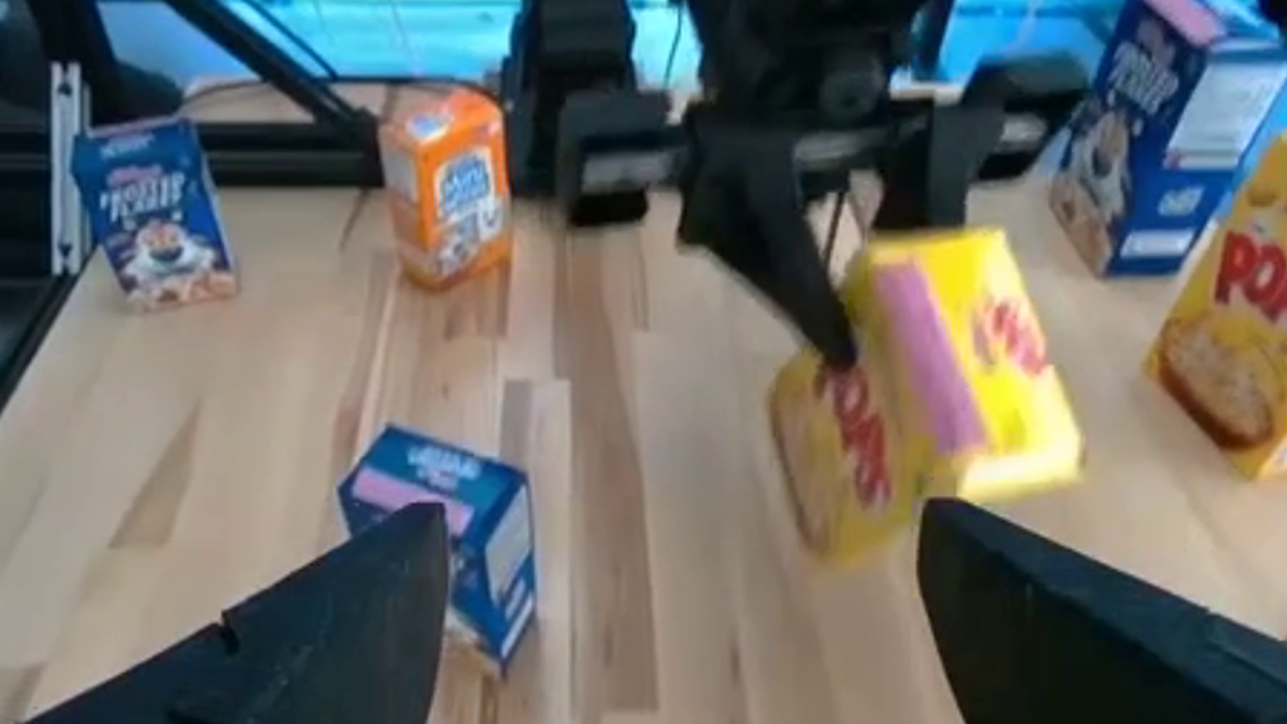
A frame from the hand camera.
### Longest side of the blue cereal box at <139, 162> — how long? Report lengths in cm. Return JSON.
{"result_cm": 13.0}

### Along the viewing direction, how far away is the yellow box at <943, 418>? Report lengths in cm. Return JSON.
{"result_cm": 23.7}

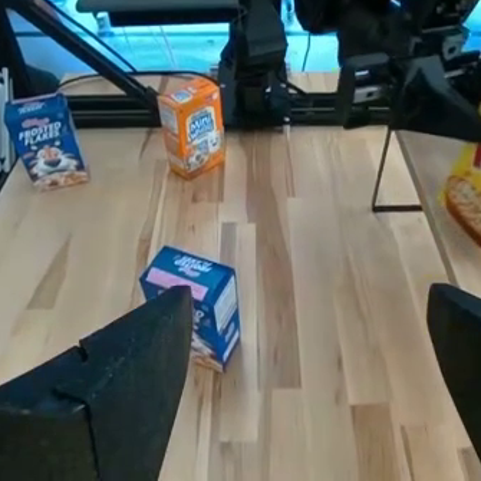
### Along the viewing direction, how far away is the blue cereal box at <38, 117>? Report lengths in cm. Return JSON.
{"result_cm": 58.3}

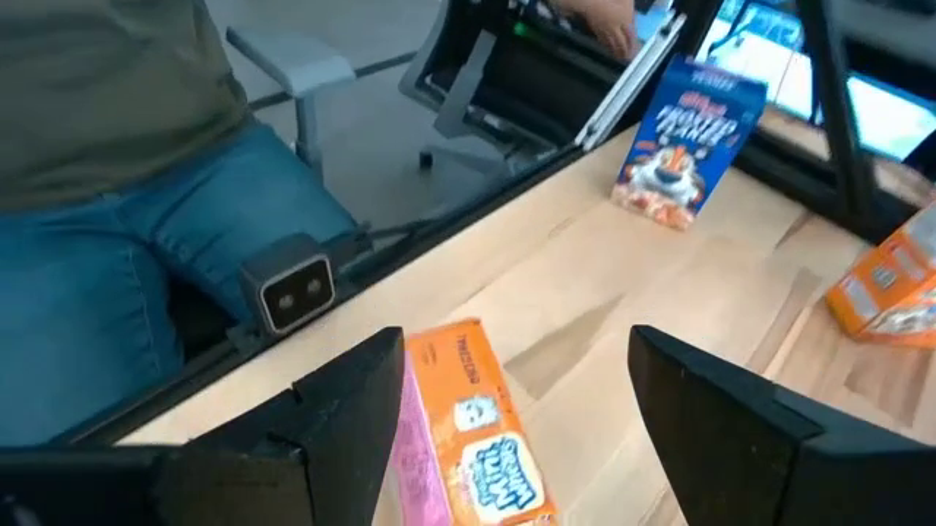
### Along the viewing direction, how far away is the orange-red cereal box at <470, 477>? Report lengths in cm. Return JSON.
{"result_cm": 13.5}

